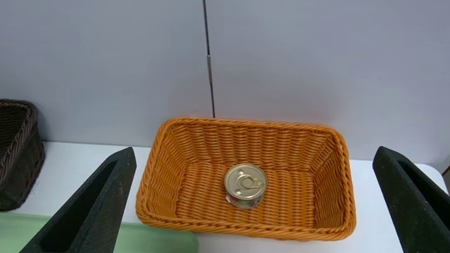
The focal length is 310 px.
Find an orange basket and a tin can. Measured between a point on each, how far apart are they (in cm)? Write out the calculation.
Orange basket: at (304, 212), depth ≈ 49.5 cm
Tin can: at (244, 179), depth ≈ 49.4 cm
Gap across the image ≈ 10.9 cm
Depth gap = 49.5 − 49.4 = 0.1 cm
Distance = √(gap across the image² + depth gap²) = √(10.9² + 0.1²) = 10.9 cm
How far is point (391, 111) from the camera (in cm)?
47.1
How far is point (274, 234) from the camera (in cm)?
39.6
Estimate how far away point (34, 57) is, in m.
0.457
